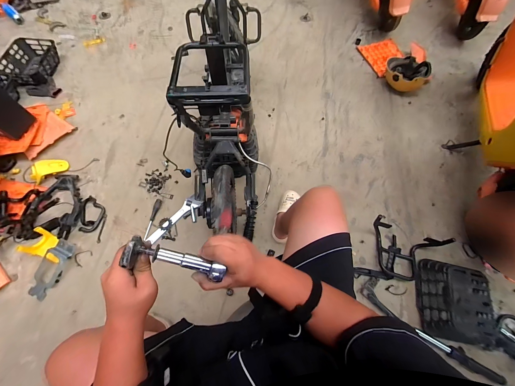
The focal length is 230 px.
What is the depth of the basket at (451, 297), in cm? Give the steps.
Edge pixels: (456, 265), (457, 342)
Real span ≈ 33.2 cm
Span in the image = √((457 - 456)² + (342 - 265)²) = 77 px
Distance from the camera = focal length × real span / span in the image = 230 × 33.2 / 77 = 99.2 cm
